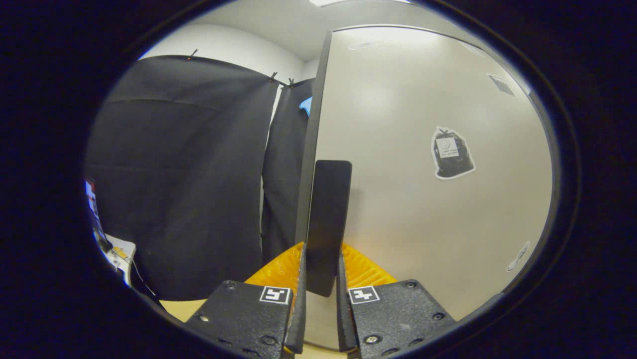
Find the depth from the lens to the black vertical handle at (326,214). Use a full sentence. The black vertical handle at (326,214) has a depth from the camera of 12.0 centimetres.
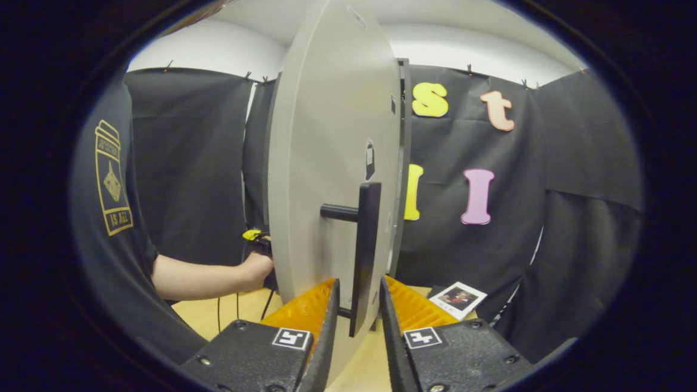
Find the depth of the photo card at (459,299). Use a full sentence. The photo card at (459,299) has a depth from the camera of 49.3 centimetres.
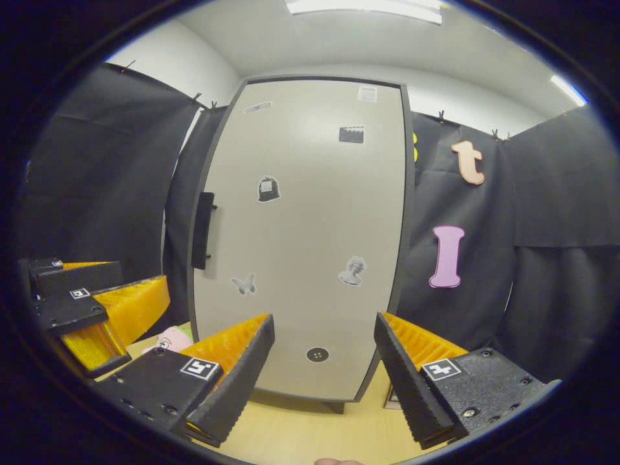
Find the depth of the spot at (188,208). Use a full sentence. The spot at (188,208) has a depth from the camera of 85.8 centimetres.
